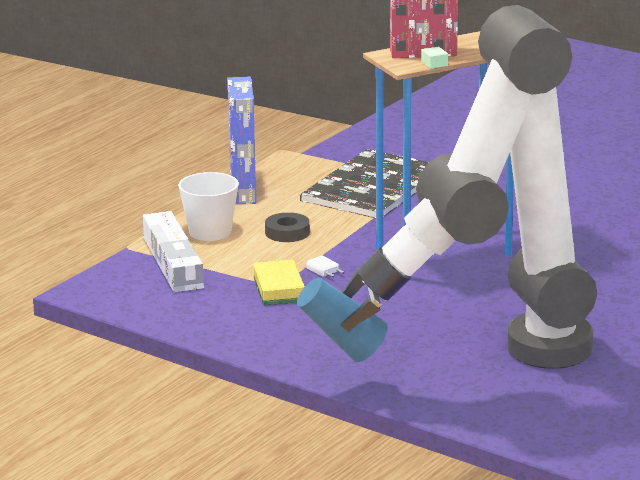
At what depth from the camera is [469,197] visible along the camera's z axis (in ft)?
9.041

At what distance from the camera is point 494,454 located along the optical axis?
2.751 metres

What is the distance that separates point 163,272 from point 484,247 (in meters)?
0.480

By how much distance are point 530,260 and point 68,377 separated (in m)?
2.144

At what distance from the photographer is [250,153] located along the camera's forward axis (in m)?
3.415

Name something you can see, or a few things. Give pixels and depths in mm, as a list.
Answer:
- cup (334, 313): 2832 mm
- block (434, 57): 3069 mm

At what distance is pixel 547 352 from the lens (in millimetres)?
2933

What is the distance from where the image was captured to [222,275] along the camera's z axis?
126.76 inches

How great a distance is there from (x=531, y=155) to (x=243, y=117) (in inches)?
26.96

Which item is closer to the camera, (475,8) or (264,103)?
(475,8)

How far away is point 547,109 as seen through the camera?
2806 millimetres

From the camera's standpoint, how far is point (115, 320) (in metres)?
3.092

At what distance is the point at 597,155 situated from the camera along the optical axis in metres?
3.612

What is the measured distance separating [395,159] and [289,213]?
11.00 inches

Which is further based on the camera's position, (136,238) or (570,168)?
(136,238)

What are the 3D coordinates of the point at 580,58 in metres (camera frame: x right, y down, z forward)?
(0.474, -0.330, 4.028)

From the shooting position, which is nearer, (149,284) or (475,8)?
(149,284)

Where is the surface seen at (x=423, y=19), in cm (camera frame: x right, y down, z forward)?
(14.5, -30.8, 309.3)
